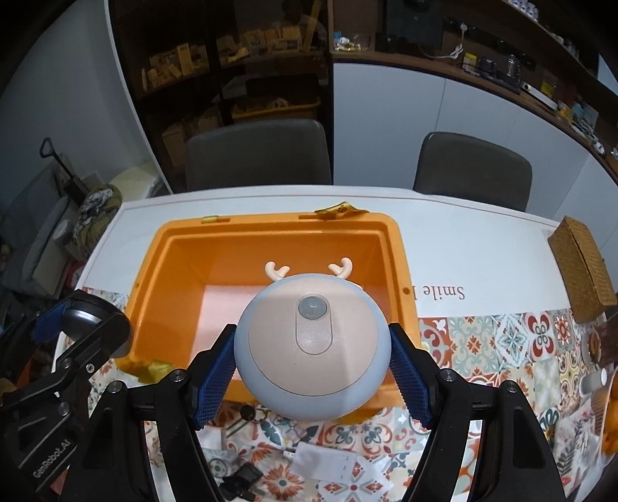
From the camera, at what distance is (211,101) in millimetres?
1083

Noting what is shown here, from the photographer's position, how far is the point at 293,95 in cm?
89.1

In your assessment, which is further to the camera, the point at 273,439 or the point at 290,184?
the point at 290,184

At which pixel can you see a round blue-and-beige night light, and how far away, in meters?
[311, 348], 0.086 meters

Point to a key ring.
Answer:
(251, 415)

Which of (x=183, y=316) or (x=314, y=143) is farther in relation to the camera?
(x=314, y=143)

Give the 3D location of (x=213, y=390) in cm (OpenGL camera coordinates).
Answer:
(-3.7, -4.6, -7.4)

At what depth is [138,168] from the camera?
119.6 cm

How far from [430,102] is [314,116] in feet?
1.539

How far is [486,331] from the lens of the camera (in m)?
0.308

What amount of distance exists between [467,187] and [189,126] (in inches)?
45.76

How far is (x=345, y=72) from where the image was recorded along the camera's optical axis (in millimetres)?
569

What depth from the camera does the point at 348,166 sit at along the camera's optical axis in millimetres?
879

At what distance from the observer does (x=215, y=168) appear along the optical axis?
545 mm

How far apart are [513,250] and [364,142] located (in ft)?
2.083

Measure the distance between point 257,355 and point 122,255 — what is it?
1.850ft

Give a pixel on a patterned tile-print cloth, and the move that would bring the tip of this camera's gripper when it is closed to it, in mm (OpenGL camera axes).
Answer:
[502, 340], offset (323, -90, -166)

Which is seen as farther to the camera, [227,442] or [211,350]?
[227,442]

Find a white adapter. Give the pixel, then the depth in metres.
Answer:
(328, 462), 0.216 metres

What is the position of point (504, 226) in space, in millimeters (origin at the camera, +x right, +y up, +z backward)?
(468, 97, -435)

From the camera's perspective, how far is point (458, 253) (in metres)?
0.397

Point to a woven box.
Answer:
[583, 270]

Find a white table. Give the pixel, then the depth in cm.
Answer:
(456, 236), 42.1 cm
